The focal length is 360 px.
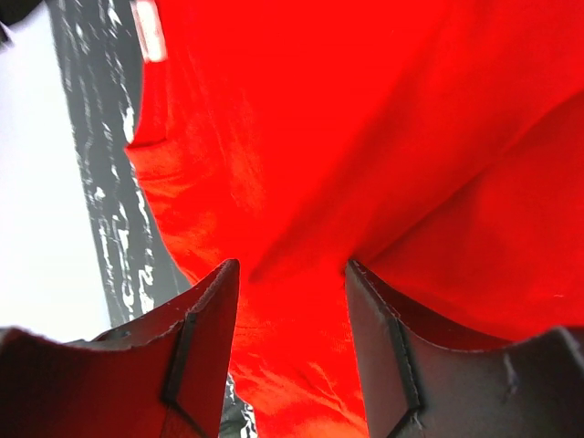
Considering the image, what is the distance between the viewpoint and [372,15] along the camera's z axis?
118 millimetres

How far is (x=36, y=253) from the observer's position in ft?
1.273

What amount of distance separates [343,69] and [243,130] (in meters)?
0.058

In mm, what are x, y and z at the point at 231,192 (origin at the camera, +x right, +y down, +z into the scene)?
(-35, -16, 194)

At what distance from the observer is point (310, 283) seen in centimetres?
17.3

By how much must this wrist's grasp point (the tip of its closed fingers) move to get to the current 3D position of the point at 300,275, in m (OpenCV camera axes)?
(0.004, 0.006, 0.025)

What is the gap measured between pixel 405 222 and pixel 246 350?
0.430 feet

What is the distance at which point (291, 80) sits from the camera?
0.148 meters

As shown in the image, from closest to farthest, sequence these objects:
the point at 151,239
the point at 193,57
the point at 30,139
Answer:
the point at 193,57 → the point at 151,239 → the point at 30,139

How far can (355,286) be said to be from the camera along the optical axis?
128mm

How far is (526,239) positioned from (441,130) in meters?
0.043

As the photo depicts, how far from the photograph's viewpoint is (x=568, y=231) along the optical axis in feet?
0.328

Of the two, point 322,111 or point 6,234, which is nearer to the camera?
point 322,111

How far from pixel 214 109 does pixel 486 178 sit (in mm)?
126

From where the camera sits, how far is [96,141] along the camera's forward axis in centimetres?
29.7

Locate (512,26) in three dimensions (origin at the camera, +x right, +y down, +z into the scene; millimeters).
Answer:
(59, -53, 96)

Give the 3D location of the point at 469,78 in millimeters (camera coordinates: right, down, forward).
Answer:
(53, -44, 107)

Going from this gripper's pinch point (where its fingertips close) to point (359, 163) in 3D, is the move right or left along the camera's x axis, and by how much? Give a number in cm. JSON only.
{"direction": "right", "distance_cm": 2.7}

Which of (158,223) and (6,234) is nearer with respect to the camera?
(158,223)

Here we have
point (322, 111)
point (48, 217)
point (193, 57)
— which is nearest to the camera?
point (322, 111)

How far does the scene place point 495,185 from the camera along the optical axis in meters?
0.112

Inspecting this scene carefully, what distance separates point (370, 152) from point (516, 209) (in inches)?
2.07

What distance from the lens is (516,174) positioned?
107mm

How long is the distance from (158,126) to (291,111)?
102 mm

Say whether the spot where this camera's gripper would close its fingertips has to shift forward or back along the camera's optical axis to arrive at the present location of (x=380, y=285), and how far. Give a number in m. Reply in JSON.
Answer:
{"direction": "back", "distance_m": 0.037}

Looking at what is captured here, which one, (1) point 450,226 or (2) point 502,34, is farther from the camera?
(1) point 450,226

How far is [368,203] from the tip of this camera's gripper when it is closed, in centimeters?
4.1
